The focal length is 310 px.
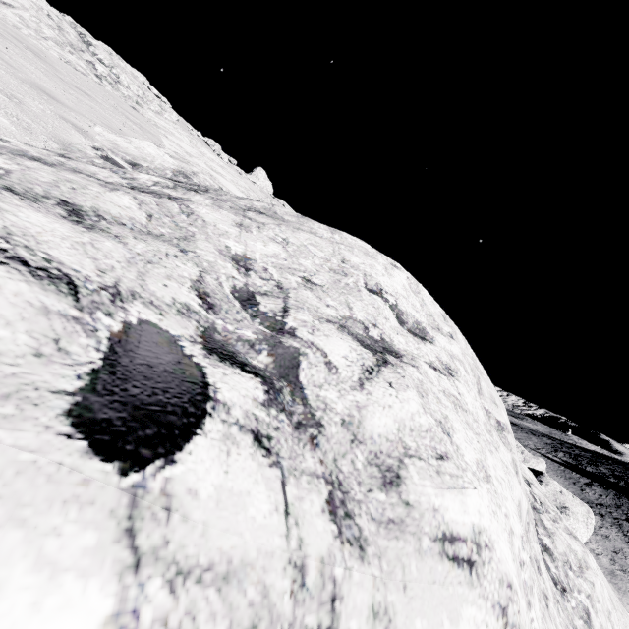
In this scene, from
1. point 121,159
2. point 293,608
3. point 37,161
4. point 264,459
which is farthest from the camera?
point 121,159

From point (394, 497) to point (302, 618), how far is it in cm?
100

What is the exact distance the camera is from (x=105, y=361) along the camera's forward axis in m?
1.64

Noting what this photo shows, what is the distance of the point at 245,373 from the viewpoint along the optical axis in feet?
7.48

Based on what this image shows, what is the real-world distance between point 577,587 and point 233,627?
771cm

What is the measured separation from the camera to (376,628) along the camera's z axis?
5.58 ft

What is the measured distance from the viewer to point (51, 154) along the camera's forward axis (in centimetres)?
337

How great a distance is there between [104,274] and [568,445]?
9426 centimetres

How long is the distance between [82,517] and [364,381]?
2.23m

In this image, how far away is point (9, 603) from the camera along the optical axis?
875 mm

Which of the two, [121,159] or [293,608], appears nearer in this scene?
[293,608]

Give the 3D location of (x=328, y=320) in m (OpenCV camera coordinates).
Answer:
(0.16, 0.07, 3.47)

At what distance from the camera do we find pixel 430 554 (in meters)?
2.12

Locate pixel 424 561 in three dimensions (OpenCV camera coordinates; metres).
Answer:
(0.72, 1.63, 2.07)

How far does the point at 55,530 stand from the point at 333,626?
1.40 m

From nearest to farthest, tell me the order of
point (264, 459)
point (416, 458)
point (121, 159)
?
1. point (264, 459)
2. point (416, 458)
3. point (121, 159)

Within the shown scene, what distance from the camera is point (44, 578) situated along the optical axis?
3.11 ft

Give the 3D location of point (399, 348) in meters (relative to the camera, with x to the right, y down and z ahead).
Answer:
(1.06, 0.42, 3.94)

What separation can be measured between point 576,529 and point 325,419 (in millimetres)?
15074

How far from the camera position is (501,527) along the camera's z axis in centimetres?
266

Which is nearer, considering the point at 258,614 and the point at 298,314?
the point at 258,614

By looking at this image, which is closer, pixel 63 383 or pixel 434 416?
pixel 63 383

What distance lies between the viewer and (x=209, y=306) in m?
2.70
